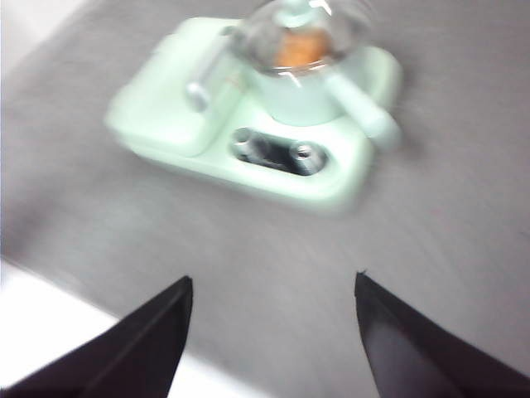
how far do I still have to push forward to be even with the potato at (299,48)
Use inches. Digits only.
15.0

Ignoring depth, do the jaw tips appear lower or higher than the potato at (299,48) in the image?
Lower.

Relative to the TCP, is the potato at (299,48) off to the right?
Yep.

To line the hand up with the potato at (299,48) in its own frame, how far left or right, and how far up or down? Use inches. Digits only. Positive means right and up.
1.3, 3.0

